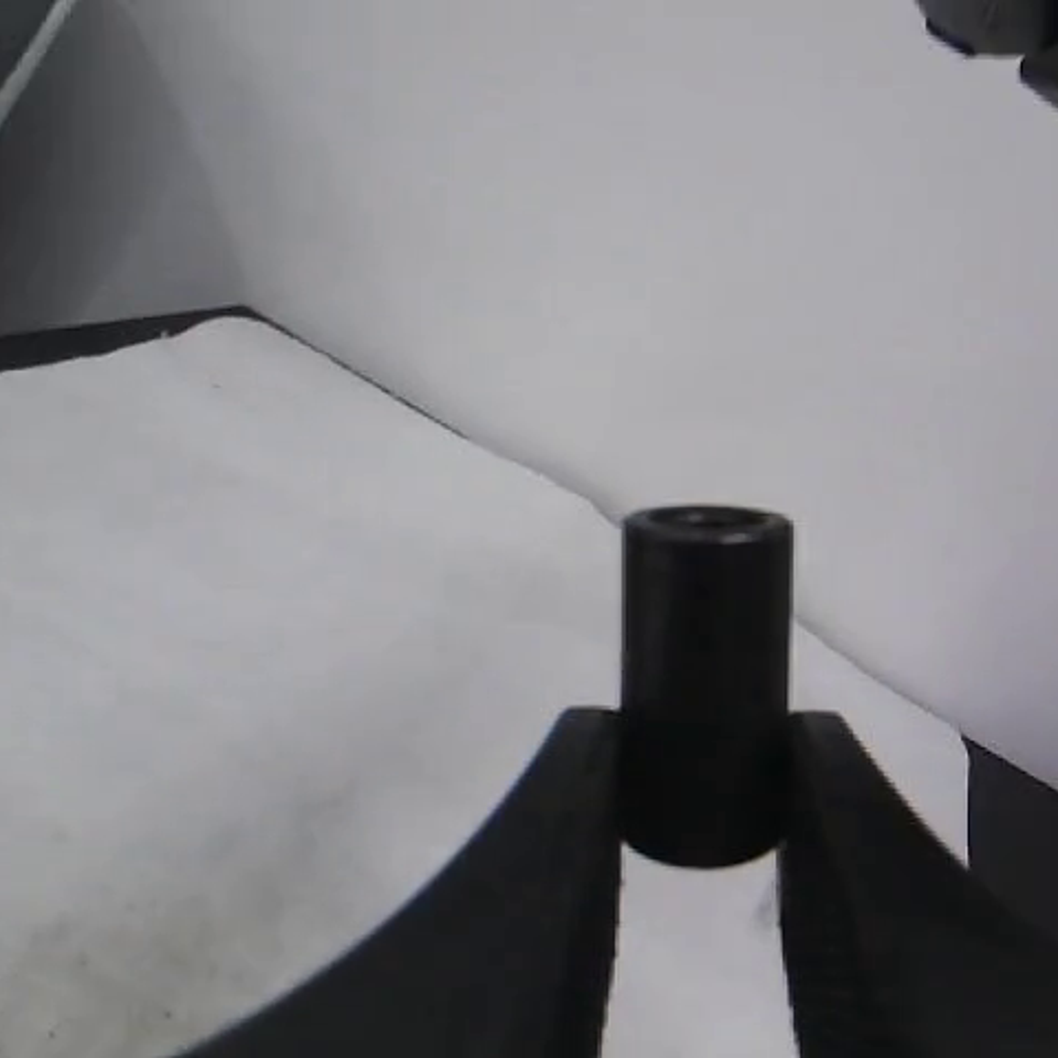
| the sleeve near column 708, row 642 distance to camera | 4.2 in. |
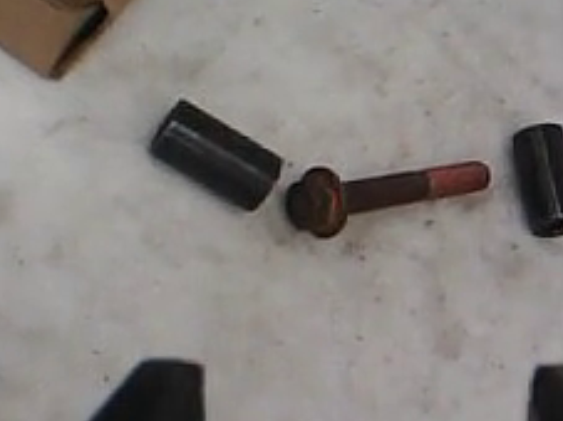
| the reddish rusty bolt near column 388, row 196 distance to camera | 14.1 in. |
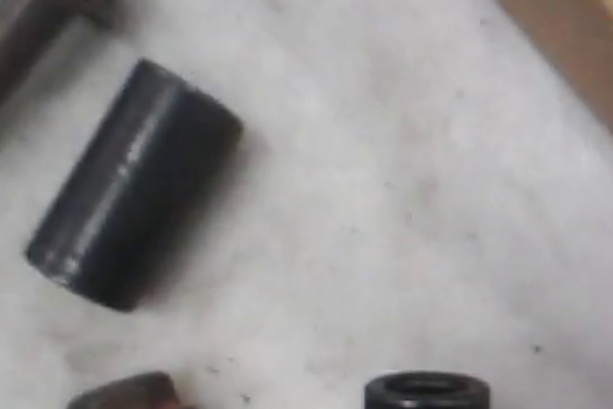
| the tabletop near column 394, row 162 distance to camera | 5.3 in. |
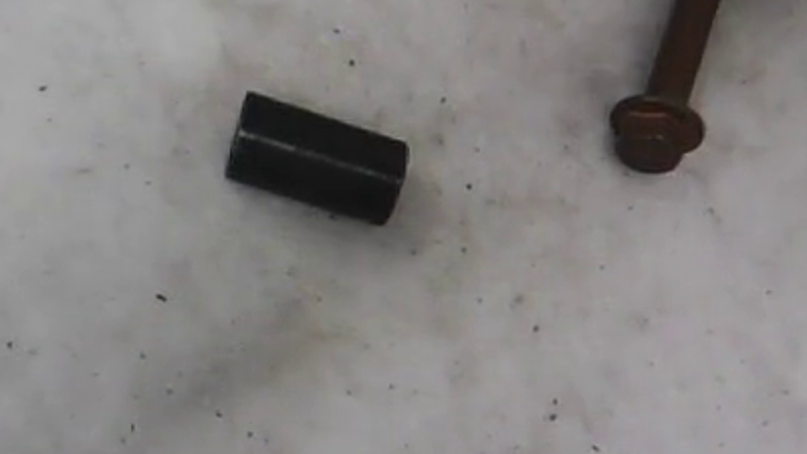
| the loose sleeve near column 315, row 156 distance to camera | 7.6 in. |
